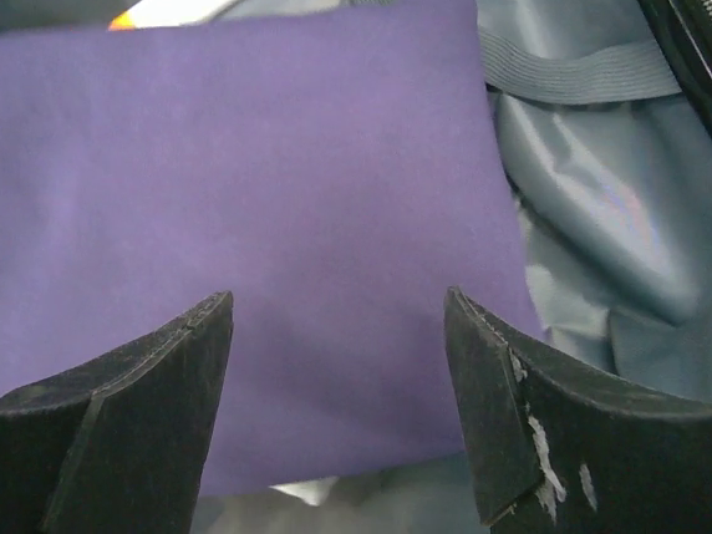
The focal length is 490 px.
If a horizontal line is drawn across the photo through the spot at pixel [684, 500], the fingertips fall above it.
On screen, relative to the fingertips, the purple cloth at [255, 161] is higher.
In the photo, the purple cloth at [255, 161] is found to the left of the gripper.
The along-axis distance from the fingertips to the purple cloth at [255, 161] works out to 0.068 m.
